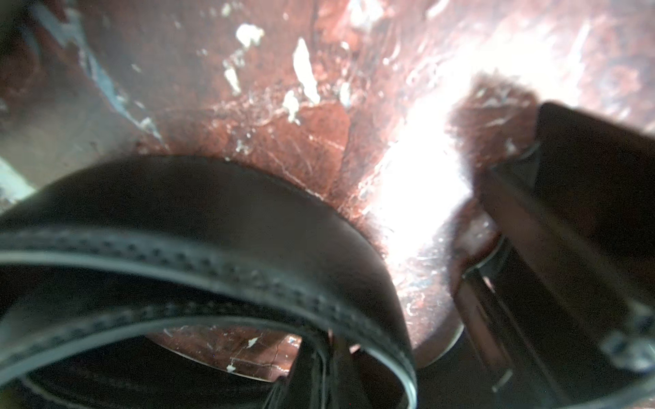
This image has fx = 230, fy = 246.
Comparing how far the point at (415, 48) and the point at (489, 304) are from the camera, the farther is the point at (489, 304).
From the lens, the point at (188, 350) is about 15.2cm away.
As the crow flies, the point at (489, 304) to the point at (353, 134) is 7.0cm.
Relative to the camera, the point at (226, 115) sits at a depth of 6.2cm.
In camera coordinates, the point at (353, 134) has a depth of 6.2cm.
